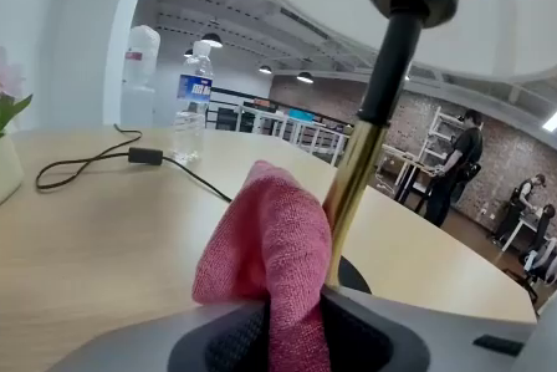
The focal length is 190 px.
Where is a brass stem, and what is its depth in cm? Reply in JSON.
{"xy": [341, 203], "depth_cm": 10.1}
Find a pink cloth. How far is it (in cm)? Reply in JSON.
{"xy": [269, 245], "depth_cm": 8.0}
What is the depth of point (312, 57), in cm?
500.0
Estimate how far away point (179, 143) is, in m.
0.335
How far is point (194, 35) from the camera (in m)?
3.834
